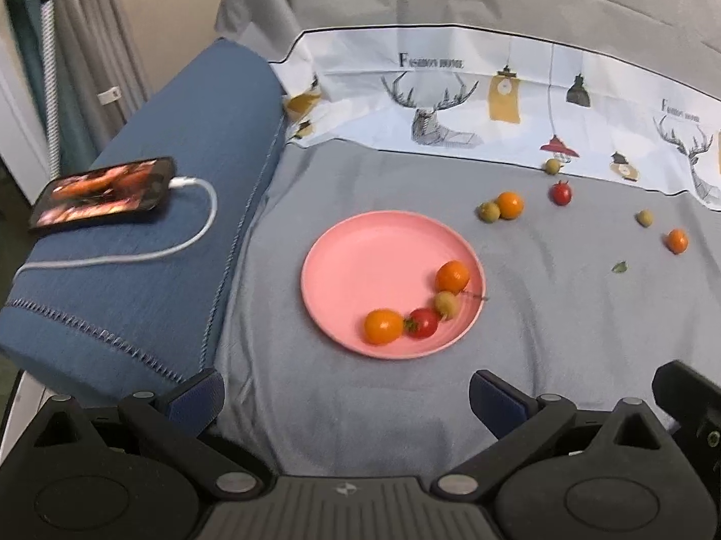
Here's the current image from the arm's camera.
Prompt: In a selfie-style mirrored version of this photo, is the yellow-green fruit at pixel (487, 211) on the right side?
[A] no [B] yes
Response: [A]

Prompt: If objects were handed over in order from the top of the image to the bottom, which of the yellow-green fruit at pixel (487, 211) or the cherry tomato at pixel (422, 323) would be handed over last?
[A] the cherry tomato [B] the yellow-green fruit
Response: [A]

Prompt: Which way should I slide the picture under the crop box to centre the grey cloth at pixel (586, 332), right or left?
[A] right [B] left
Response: [B]

